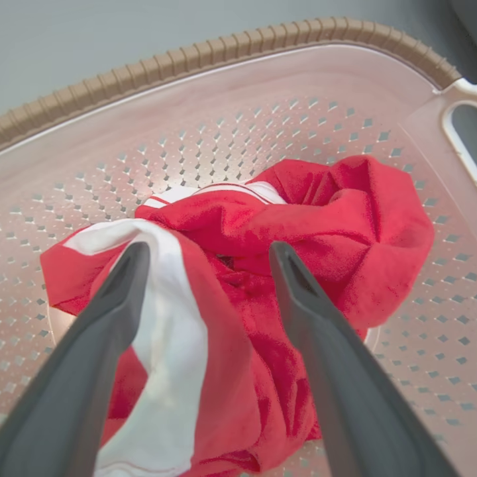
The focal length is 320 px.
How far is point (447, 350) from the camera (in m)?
0.196
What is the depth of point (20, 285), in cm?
19.3
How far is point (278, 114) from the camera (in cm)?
20.4
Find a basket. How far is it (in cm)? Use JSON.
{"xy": [319, 90], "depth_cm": 18.9}
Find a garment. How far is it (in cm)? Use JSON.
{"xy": [211, 416], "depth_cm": 12.1}
